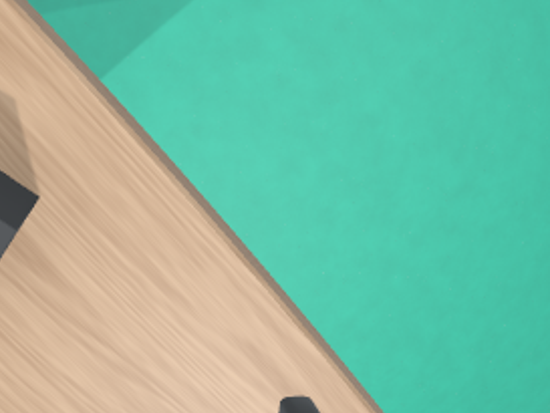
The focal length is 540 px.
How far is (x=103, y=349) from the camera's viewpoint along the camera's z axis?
0.225m

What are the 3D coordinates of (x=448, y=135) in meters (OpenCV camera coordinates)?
(0.428, -0.168, 1.269)

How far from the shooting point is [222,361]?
239mm

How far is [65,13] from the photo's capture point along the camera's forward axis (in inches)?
39.61

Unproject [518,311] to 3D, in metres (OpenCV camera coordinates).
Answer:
(0.742, 0.299, 1.492)

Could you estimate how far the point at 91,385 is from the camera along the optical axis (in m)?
0.230

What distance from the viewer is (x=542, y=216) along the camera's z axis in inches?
55.36

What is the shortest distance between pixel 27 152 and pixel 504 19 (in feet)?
4.262

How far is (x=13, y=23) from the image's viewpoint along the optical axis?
17.6 cm

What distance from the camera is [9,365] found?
219 mm

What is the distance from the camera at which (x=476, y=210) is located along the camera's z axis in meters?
1.350

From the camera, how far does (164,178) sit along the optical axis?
0.207 metres

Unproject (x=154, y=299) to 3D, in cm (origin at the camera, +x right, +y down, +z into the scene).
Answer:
(-5.1, 4.0, 22.2)
